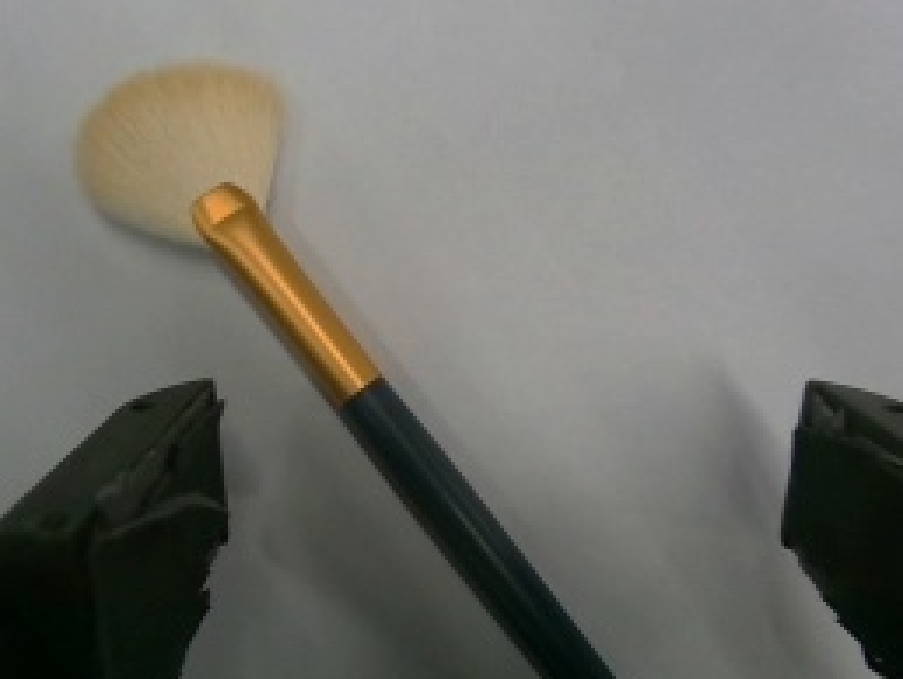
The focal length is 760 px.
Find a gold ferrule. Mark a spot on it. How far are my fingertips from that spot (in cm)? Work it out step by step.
Where the fingertips would meet: at (492, 435), depth: about 11.2 cm
Gold ferrule: at (236, 225), depth: about 10.8 cm
Forward = object depth - fingertip depth = 10.8 - 11.2 = -0.4 cm
Right of the fingertips: about -3.7 cm
Down from the fingertips: about -3.0 cm
Distance = sqrt(forward^2 + right^2 + down^2) = sqrt((-0.4)^2 + (-3.7)^2 + (-3.0)^2) = 4.8 cm
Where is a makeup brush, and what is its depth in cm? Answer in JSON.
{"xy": [180, 138], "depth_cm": 11.0}
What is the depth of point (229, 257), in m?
0.109
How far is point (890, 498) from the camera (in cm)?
7.2
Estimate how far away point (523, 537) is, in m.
0.110
